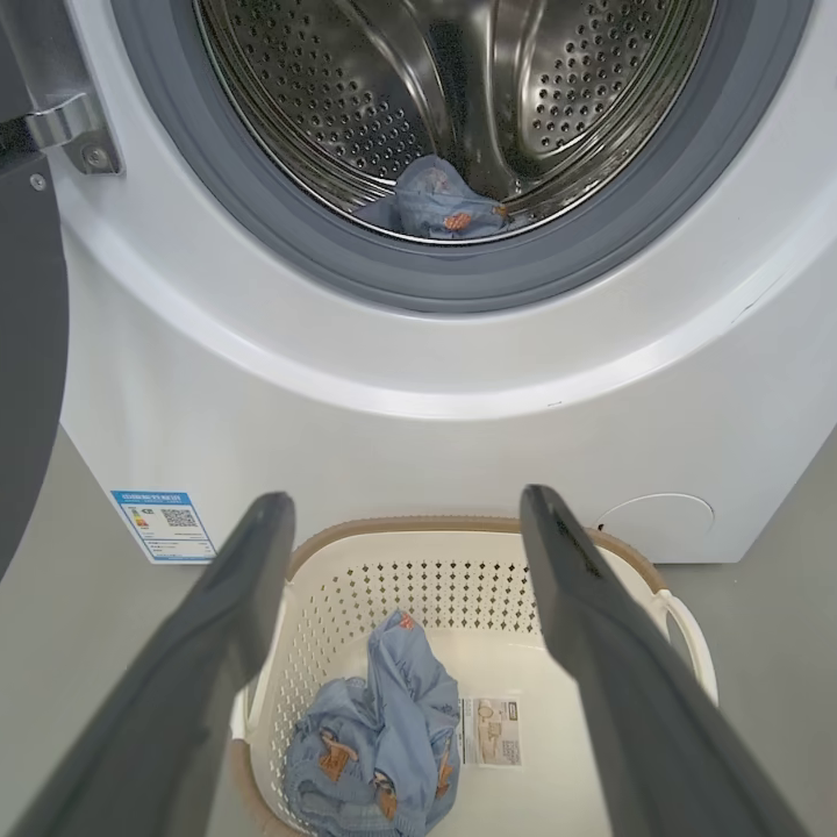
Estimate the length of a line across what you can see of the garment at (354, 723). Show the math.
Actual size: about 11.3 cm
Opposite edges: (295, 723), (458, 723)
Size in the image = 458 - 295 = 163 px
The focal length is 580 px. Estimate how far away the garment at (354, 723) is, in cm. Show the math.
Distance from the camera = focal length * actual size / size in the image = 580 * 11.3 / 163 = 40.2 cm
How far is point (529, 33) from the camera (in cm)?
54.0
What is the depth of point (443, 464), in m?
0.447
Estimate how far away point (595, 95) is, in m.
0.561
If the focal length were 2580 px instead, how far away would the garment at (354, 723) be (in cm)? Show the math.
Distance from the camera = focal length * actual size / size in the image = 2580 * 11.3 / 163 = 178.9 cm
